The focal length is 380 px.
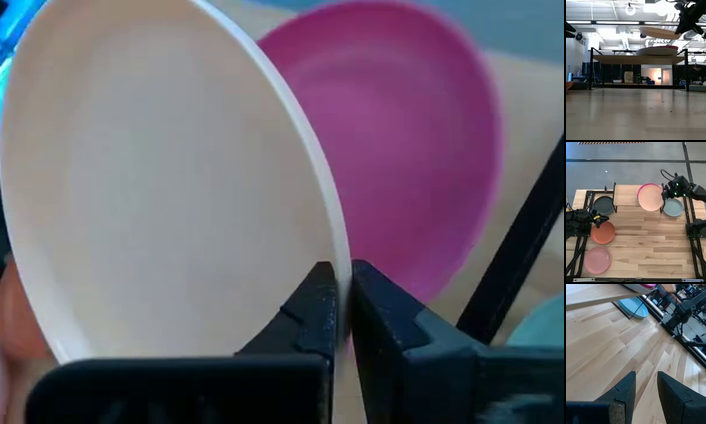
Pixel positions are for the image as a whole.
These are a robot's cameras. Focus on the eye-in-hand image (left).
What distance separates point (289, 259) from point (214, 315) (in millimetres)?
42

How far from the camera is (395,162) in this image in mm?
193

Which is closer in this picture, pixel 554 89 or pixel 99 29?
pixel 99 29

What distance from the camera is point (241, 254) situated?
134mm

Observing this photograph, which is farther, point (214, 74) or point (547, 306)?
point (547, 306)

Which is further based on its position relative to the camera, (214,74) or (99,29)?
(99,29)

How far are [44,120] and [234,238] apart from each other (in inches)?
4.10

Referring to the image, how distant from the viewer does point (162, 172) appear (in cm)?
14.9

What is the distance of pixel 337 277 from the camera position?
94 millimetres

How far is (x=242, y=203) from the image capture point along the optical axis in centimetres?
13.0

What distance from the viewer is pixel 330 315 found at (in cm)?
7.2

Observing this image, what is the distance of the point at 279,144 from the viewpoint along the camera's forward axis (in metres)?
0.114

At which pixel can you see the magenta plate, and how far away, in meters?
[427,153], 0.182 meters

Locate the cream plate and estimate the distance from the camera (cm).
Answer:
(158,177), 15.1 cm

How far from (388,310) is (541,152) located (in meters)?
0.161

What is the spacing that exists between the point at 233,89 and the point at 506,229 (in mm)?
132

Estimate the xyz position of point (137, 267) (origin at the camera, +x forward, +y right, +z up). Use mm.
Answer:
(163, -60, -23)

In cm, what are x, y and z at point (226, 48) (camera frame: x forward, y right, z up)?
(11.7, -1.7, 5.0)

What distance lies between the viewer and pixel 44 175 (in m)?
0.178
